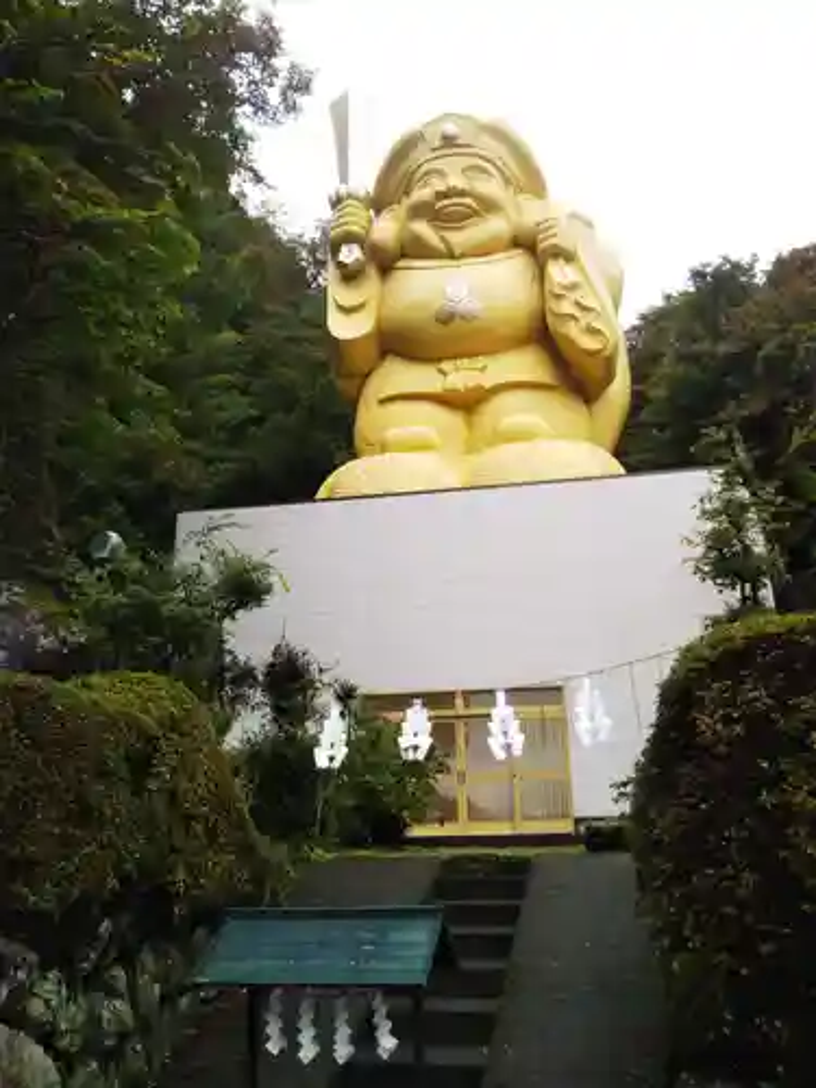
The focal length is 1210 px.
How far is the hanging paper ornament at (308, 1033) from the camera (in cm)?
508.2
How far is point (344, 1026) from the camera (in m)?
5.074
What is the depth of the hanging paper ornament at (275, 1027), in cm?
520.7
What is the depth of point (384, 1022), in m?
5.152
